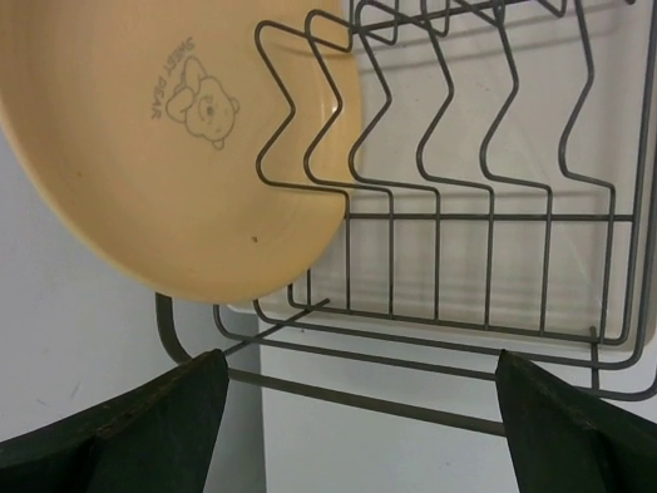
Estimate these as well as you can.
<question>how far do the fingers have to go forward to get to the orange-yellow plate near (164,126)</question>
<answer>For the fingertips to be even with the orange-yellow plate near (164,126), the arm must advance 122 millimeters.</answer>
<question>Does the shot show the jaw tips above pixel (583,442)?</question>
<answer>Yes.</answer>
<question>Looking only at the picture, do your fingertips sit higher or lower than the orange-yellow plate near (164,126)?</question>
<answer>The fingertips are lower in the picture.</answer>
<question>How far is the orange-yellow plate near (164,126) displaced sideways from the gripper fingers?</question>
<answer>The arm's lateral step to align the jaws with the orange-yellow plate near (164,126) is 91 millimeters left.</answer>
